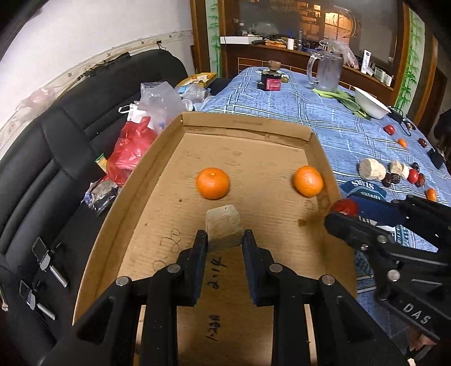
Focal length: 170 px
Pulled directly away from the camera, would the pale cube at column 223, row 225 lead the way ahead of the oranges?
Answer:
no
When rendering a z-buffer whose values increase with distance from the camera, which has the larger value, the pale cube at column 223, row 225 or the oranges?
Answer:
the oranges
